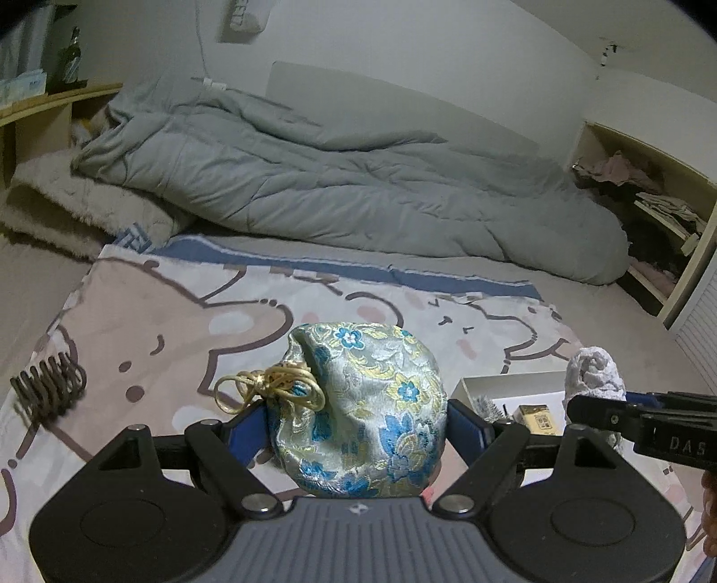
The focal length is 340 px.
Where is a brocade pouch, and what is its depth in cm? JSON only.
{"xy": [358, 403], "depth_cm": 12.0}
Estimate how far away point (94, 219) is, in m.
0.455
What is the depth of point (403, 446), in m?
0.116
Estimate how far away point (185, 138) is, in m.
0.557
